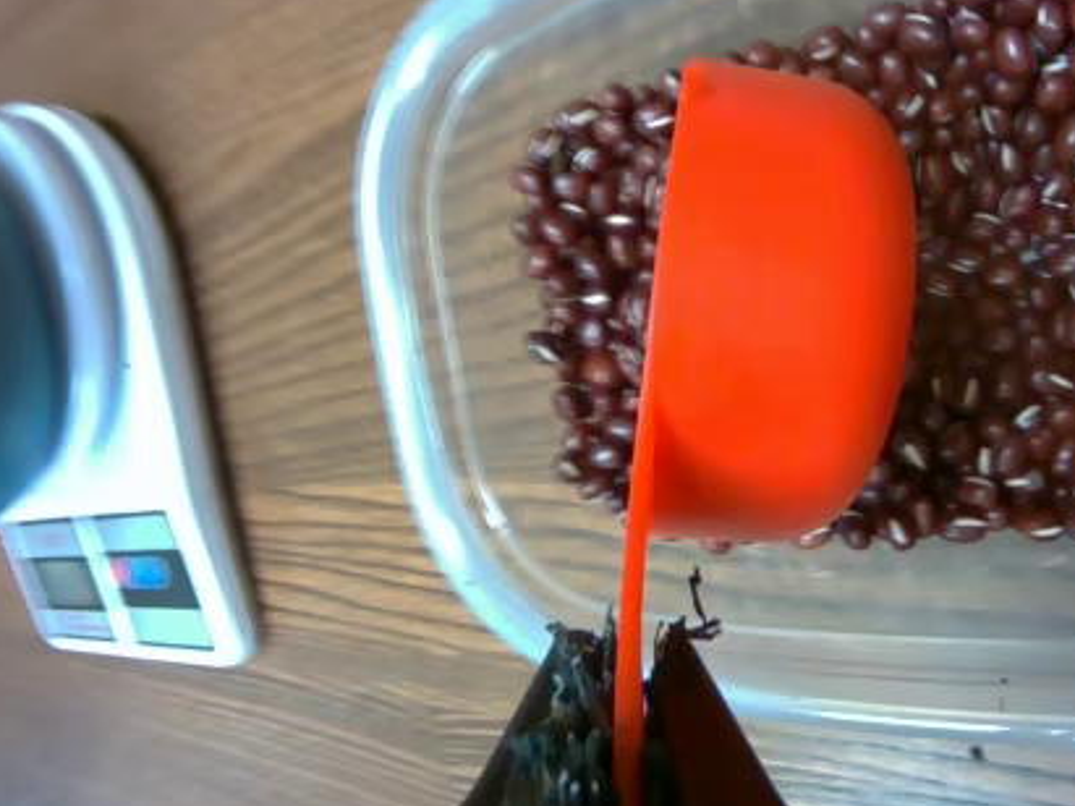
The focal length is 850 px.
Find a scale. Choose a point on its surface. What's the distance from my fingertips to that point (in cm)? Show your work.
Where the fingertips would meet: pixel (645, 680), depth ≈ 9.5 cm
Scale: pixel (116, 529), depth ≈ 32.2 cm
Forward = object depth − fingertip depth = 32.2 − 9.5 = 22.7 cm
Right of the fingertips ≈ -20.3 cm
Down from the fingertips ≈ 2.7 cm
Distance = √(forward² + right² + down²) = √(22.7² + (-20.3)² + 2.7²) = 30.6 cm
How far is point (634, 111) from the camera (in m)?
0.15
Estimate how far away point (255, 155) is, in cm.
28.2
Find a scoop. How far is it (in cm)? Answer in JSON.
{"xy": [785, 268], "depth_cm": 9.7}
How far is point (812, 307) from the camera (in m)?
0.10
